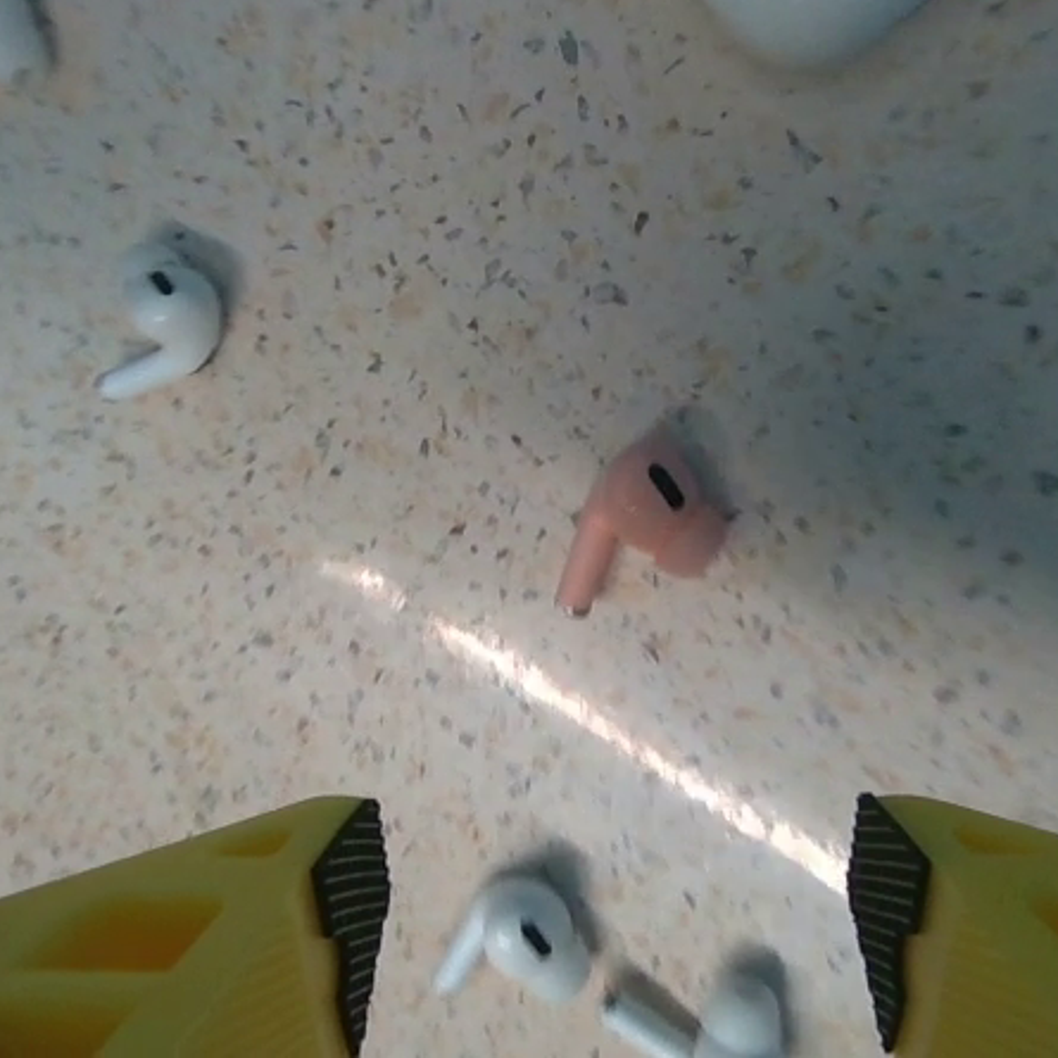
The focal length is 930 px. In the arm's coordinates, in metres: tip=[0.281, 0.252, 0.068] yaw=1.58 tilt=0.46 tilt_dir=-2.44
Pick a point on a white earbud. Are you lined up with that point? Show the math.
White earbud: at (174, 303)
Where the gripper would land: (728, 672)
Gap right in the picture: about -0.093 m
Gap up in the picture: about 0.061 m
Picture right, in the arm's axes = (cos(yaw), sin(yaw)) = (cos(1.58), sin(1.58)) = (-0.009, 1.000)
Picture up, in the arm's axes = (-sin(yaw), cos(yaw)) = (-1.000, -0.009)
Move = gap right * picture right + gap up * picture up = -0.093 * (-0.009, 1.000) + 0.061 * (-1.000, -0.009) = (-0.060, -0.094) m
Goal = tip + move = (0.281, 0.252) + (-0.060, -0.094) = (0.221, 0.158) m
Length of the move = sqrt((-0.060)^2 + (-0.094)^2) = 0.112 m
Lined up (within 0.02 m)? 0.112 >= 0.02, so no
